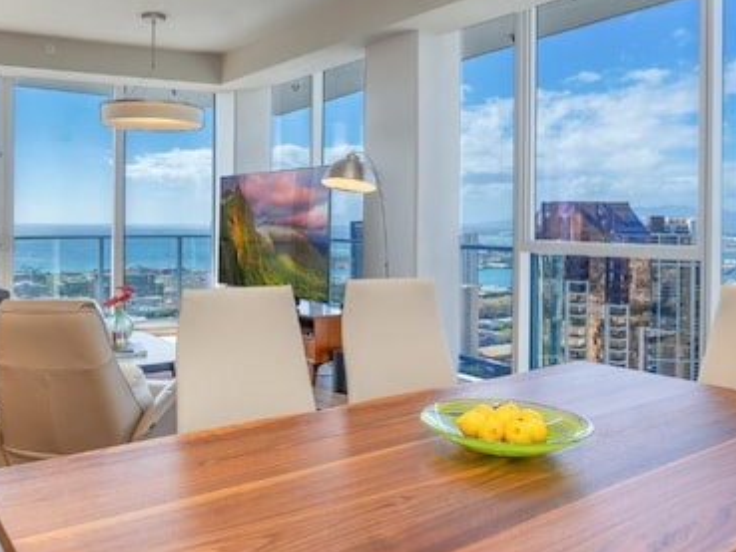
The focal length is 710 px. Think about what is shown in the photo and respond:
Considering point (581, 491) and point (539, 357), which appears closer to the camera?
point (581, 491)

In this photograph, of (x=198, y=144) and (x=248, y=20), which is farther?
(x=198, y=144)

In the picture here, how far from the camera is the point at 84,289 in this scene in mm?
6886

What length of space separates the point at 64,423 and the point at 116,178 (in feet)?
15.2

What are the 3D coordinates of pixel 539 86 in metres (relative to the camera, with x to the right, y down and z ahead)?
(1.09, -1.22, 4.73)

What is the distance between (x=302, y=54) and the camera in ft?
18.3

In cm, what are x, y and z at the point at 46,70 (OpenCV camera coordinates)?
(-278, -178, 596)

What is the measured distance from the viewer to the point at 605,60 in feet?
14.3

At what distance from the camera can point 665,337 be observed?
4.11 meters

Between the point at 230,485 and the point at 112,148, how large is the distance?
6.14m

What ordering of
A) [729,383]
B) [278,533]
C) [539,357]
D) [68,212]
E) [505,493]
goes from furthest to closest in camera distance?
[68,212] → [539,357] → [729,383] → [505,493] → [278,533]

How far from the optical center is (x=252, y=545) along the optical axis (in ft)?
3.81

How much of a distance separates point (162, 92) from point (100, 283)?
2.02 meters

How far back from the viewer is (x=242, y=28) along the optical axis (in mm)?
5860

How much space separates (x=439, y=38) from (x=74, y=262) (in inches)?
162

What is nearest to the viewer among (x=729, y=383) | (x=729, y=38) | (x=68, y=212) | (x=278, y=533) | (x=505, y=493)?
(x=278, y=533)

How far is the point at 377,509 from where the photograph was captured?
52.3 inches

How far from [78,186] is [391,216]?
3.45 metres

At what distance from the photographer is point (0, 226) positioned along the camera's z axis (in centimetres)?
633

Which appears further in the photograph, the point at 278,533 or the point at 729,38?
the point at 729,38

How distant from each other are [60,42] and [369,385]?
16.3ft

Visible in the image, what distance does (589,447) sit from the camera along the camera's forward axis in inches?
68.3

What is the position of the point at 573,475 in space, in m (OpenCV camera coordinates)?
(0.43, 0.42, 1.54)
